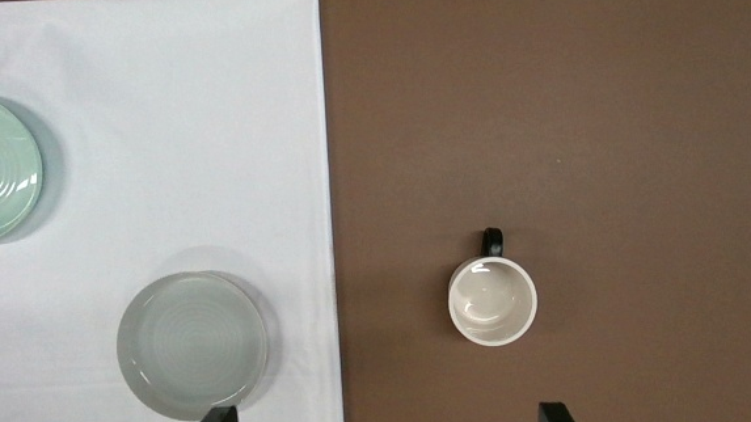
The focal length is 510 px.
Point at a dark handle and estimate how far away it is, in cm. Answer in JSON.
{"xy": [493, 239], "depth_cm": 59.3}
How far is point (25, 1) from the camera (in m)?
0.625
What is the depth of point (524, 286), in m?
0.590
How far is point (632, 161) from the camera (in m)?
0.619
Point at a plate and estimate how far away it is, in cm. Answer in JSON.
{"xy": [190, 338], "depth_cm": 62.1}
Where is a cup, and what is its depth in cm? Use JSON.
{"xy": [490, 288], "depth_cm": 61.8}
